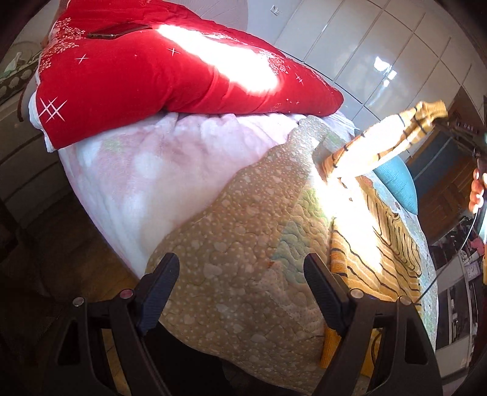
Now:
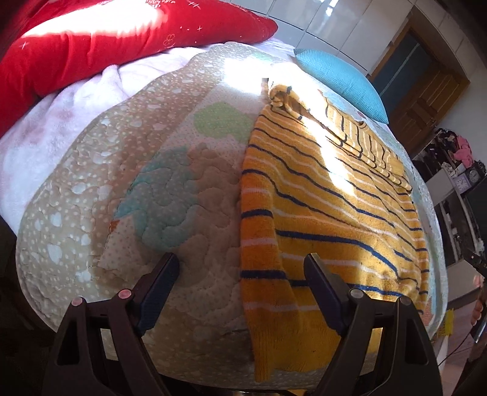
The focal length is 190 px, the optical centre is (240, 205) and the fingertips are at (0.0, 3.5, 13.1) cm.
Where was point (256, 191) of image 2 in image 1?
[341, 263]
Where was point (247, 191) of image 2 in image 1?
[336, 261]
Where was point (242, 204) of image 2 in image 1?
[333, 268]
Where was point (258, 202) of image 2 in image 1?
[342, 269]
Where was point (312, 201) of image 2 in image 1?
[359, 273]
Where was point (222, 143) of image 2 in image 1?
[319, 223]
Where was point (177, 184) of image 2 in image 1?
[301, 247]
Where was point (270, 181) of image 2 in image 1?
[345, 257]
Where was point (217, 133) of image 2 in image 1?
[315, 215]
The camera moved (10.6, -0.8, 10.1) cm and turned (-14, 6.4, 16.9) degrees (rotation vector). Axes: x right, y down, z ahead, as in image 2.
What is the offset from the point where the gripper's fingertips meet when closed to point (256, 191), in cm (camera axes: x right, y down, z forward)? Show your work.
Match in image 1: (341, 263)
Lens distortion: too large to triangulate
Estimated depth ≈ 14.5 cm
Right of the camera = (x - centre x) × depth / focal length = (256 - 240) × 14.5 / 190 = 1.2 cm
Down from the camera = (y - centre y) × depth / focal length = (191 - 205) × 14.5 / 190 = -1.1 cm
From the fingertips = (right, down, depth) - fingertips = (1.2, -1.1, 14.5) - (0.0, 3.5, 13.1) = (1.2, -4.6, 1.4) cm
Is that point where the fingertips would close? no
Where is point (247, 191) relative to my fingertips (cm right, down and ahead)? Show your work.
Match in image 1: (336, 261)
Lens distortion: too large to triangulate
Estimated depth ≈ 14.8 cm
Right of the camera = (x - centre x) × depth / focal length = (247 - 240) × 14.8 / 190 = 0.5 cm
Down from the camera = (y - centre y) × depth / focal length = (191 - 205) × 14.8 / 190 = -1.1 cm
From the fingertips = (right, down, depth) - fingertips = (0.5, -1.1, 14.8) - (0.0, 3.5, 13.1) = (0.5, -4.6, 1.7) cm
Is that point where the fingertips would close? no
